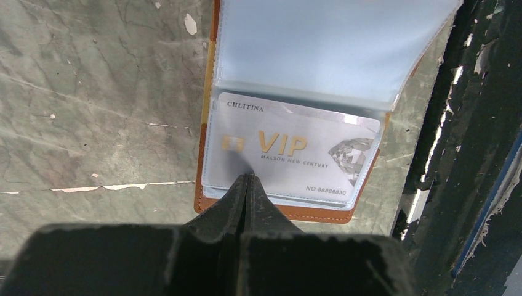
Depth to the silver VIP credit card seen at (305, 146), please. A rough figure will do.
15 centimetres from the camera.
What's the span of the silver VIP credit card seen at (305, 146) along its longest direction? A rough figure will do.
Best guess, 9 centimetres.
